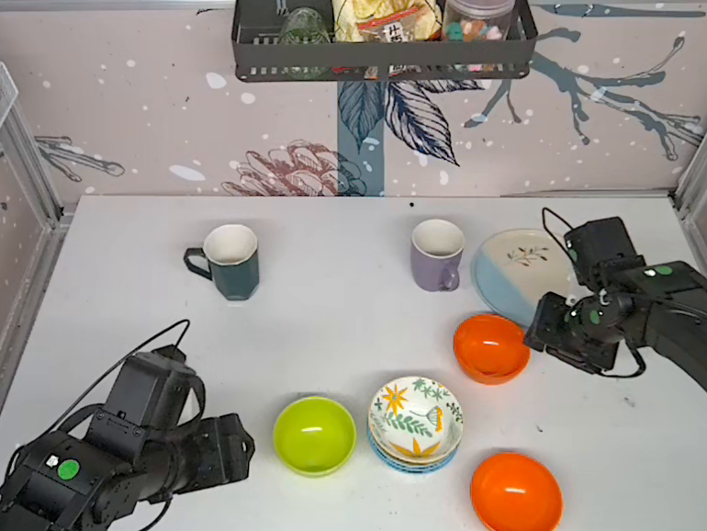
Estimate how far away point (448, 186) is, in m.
1.260
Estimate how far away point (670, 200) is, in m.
1.264
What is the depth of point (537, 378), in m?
0.996
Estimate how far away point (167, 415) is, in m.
0.577
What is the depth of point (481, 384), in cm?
97.7
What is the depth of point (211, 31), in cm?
101.7
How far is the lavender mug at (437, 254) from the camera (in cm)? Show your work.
Real size ≈ 11.8 cm
Edge pixels: (437, 217), (437, 290)
Size in pixels = 290 - 217 = 73 px
Focal length ≈ 670 px
Depth = focal length · real size / size in pixels = 670 · 11.8 / 73 = 108.3 cm
